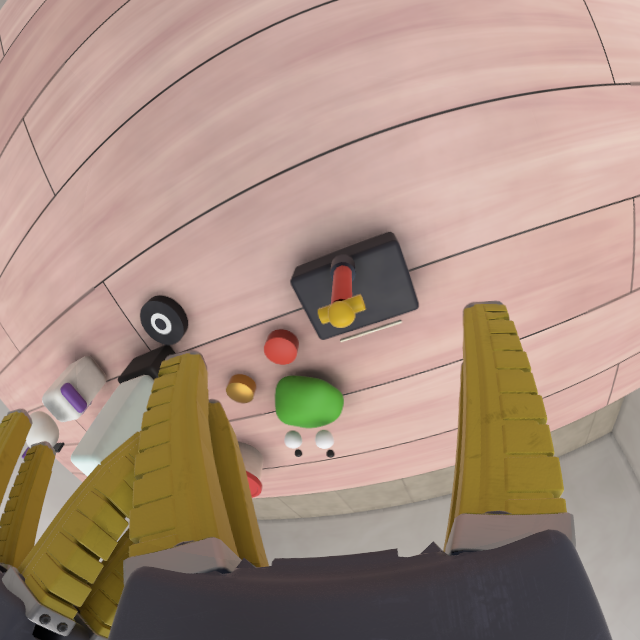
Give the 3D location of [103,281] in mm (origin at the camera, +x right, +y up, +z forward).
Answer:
(-268, 48, 322)

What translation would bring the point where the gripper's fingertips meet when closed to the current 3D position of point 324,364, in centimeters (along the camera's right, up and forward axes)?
(-0.2, -2.9, 21.2)

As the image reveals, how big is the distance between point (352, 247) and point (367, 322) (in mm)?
69

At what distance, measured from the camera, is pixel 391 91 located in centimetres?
20.5

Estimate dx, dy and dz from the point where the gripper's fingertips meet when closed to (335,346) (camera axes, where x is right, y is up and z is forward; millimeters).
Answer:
(10, -7, 197)

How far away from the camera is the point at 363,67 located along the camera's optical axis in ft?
0.643

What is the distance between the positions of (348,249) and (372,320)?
0.221 ft

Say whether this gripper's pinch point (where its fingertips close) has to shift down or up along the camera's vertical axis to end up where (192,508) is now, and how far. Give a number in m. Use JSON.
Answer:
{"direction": "down", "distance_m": 0.023}

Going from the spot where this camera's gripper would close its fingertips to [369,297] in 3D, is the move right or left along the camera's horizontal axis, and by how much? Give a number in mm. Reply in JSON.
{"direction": "right", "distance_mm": 36}

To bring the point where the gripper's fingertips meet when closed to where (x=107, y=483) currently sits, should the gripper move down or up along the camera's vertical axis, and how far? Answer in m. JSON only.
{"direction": "down", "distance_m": 0.038}

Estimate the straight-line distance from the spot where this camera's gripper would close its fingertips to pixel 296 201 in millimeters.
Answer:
176

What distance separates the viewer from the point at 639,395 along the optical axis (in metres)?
1.123

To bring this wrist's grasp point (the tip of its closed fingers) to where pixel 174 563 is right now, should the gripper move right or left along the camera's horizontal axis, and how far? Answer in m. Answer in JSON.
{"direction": "left", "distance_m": 0.037}

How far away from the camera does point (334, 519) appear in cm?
205.1

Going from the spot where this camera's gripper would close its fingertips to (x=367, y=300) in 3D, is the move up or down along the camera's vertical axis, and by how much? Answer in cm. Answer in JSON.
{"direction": "up", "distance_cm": 3.9}

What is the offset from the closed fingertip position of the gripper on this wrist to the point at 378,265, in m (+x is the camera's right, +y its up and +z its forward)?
(0.041, 0.067, 0.108)

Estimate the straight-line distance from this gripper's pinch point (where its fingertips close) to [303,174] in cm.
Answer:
18.3

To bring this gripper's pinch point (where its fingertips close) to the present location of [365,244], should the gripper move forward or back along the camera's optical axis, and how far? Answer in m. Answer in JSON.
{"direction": "forward", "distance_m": 0.117}

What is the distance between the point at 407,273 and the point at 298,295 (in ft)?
0.316

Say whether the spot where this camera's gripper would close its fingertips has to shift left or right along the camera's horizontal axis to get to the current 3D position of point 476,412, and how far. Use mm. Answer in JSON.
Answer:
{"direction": "right", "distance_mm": 34}
